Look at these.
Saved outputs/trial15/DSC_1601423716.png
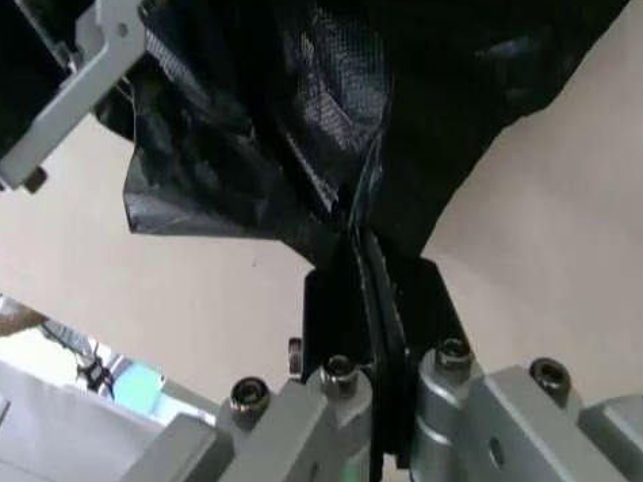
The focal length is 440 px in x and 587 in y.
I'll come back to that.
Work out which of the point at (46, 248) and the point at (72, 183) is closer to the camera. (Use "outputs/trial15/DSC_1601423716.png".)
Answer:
It looks like the point at (72, 183) is nearer.
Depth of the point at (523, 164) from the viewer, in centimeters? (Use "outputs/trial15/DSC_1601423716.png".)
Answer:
Roughly 35.4 cm from the viewpoint.
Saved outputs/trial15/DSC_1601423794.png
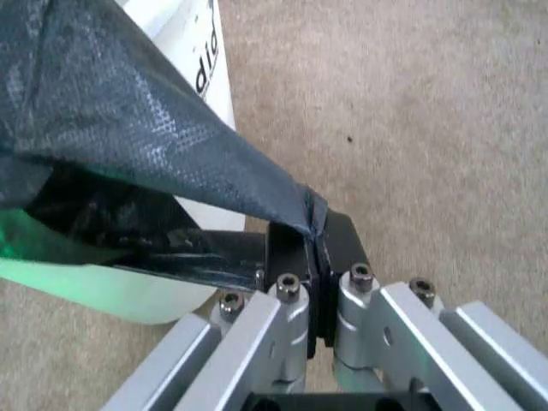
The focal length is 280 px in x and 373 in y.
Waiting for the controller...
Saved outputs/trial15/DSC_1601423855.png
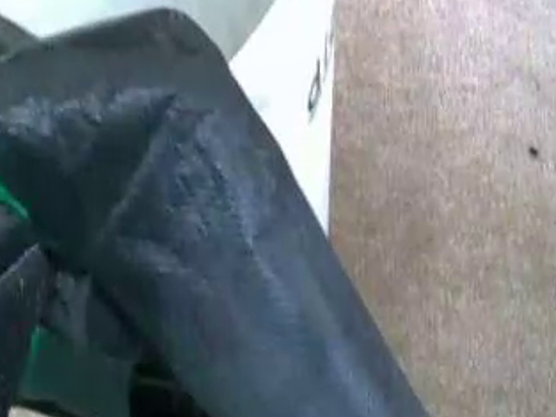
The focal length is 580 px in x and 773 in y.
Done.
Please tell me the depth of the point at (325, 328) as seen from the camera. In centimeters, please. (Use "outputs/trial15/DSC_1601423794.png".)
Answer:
It's roughly 10.2 cm from the lens.
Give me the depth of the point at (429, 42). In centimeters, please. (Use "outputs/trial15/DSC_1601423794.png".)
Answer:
Depth: 44.4 cm.
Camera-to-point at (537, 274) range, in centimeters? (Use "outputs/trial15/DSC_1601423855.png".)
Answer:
Maybe 39.8 cm.
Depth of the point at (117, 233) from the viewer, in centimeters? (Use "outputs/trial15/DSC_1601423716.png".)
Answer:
Estimated at 47.7 cm.
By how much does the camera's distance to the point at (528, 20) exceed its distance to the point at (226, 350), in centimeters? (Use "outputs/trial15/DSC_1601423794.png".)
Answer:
By about 37.6 cm.
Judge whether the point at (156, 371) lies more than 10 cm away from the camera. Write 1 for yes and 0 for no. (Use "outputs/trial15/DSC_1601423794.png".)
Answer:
0
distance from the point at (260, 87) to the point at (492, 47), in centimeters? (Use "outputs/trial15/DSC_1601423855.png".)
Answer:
38.3 cm or so.
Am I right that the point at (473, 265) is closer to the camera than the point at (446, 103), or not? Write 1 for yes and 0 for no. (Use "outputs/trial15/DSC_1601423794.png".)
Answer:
1
